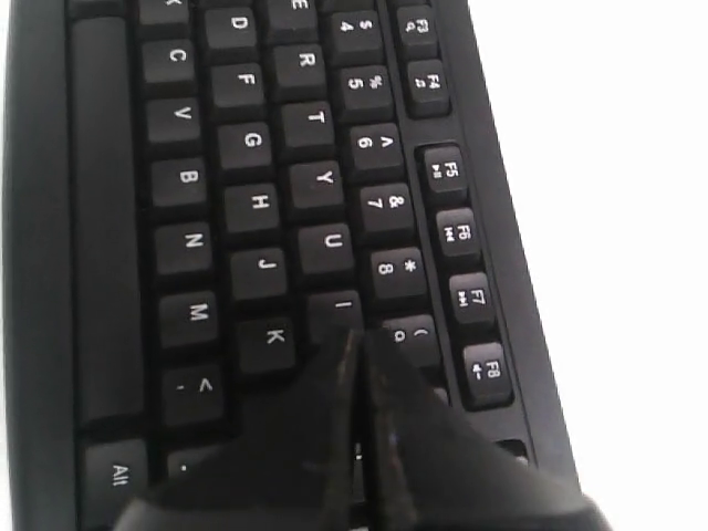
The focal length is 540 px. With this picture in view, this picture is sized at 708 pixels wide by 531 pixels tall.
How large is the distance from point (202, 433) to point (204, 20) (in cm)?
11.8

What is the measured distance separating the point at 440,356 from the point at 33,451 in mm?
104

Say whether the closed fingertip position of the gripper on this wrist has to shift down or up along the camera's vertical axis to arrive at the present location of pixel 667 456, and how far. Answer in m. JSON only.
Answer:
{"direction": "down", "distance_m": 0.032}

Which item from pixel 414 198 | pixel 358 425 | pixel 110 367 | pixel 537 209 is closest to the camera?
pixel 358 425

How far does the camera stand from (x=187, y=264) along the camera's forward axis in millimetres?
147

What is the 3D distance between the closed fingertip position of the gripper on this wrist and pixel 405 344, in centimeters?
3.0

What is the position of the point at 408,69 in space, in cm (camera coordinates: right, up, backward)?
(1.7, 5.3, -16.6)

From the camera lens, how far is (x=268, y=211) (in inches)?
6.00

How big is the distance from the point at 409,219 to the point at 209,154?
60 mm

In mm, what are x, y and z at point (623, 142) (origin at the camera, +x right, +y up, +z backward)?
(95, 36, -193)

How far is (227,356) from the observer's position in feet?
0.468

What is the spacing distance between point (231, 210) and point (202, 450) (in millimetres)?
62

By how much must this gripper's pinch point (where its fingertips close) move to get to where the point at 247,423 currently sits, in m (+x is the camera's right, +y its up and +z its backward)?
(-0.028, -0.011, -0.018)

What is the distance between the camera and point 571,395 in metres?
0.169

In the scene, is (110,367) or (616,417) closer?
(110,367)

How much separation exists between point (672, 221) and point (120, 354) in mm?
180

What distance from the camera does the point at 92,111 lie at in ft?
0.512

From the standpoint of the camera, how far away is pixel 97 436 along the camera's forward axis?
13.4 centimetres

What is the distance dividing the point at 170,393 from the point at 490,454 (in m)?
0.094

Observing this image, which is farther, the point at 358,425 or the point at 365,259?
the point at 365,259

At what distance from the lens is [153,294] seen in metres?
0.145

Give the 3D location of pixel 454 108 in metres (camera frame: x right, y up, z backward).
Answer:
(0.031, 0.042, -0.168)

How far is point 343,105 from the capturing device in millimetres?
162

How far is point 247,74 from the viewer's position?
16.2 cm

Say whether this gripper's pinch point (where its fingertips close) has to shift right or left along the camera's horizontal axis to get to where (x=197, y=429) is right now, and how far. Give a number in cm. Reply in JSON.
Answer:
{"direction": "left", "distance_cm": 4.0}

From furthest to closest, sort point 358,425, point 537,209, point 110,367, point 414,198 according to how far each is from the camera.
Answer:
point 537,209 → point 414,198 → point 110,367 → point 358,425
